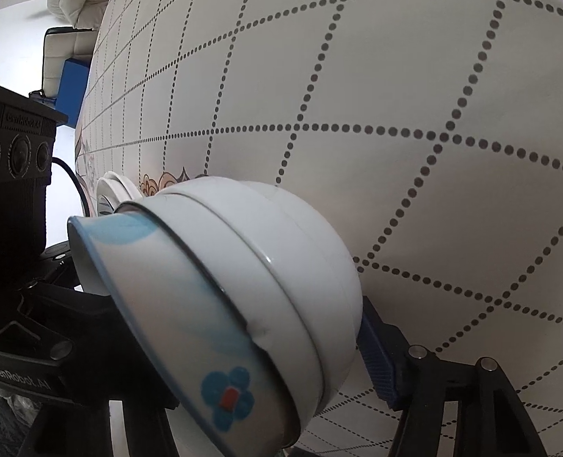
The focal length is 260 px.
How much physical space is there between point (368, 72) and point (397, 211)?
0.180ft

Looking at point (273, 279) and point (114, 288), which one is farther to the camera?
point (273, 279)

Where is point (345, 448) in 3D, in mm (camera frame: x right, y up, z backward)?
(65, -223, -188)

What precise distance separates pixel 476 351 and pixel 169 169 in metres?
0.239

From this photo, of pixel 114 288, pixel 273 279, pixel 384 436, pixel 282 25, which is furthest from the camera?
pixel 384 436

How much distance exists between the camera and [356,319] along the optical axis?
91mm

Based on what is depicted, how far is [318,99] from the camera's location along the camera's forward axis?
0.325 ft

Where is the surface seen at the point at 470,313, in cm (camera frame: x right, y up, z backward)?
(8.0, -3.6, -8.4)

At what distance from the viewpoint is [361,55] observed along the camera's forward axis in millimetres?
80

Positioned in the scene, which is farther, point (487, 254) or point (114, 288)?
point (487, 254)

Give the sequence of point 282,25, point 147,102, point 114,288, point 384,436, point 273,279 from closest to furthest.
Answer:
point 114,288
point 273,279
point 282,25
point 384,436
point 147,102

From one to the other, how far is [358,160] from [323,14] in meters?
0.065

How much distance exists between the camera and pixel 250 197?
81mm

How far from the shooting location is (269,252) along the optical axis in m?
0.069

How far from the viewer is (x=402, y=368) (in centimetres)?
7.2

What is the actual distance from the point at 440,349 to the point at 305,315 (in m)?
0.085

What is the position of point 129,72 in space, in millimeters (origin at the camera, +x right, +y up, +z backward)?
(-158, 163, -202)

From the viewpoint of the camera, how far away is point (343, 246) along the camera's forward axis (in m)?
0.095

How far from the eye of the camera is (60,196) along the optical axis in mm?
767

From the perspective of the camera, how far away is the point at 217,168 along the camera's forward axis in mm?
157

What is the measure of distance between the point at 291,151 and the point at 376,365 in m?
0.098

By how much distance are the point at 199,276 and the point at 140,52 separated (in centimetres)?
24.2
